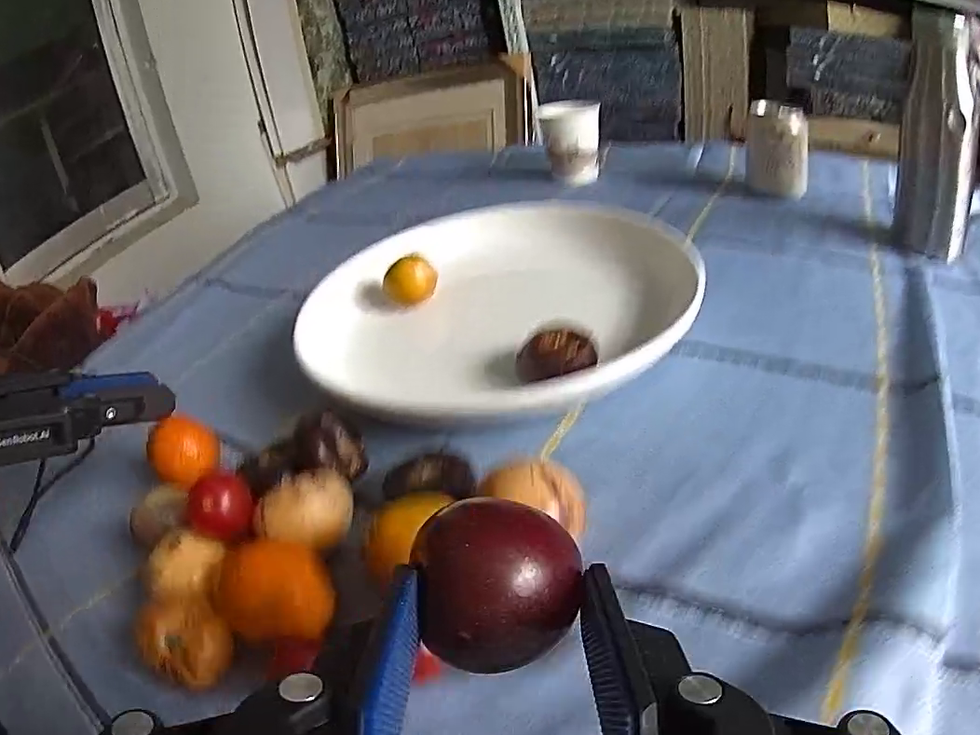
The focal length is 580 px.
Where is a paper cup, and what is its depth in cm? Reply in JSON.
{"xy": [569, 122], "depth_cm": 54.8}
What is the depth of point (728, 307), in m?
0.350
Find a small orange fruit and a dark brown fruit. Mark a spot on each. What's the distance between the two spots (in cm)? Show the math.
Small orange fruit: pixel (181, 445), depth ≈ 28.3 cm
Dark brown fruit: pixel (501, 572), depth ≈ 11.8 cm
Difference in the image plane ≈ 18.0 cm
Depth difference = 28.3 - 11.8 = 16.5 cm
Total distance = sqrt(difference in the image plane^2 + depth difference^2) = sqrt(18.0^2 + 16.5^2) = 24.4 cm
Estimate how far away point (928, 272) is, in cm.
34.7
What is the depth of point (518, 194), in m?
0.592
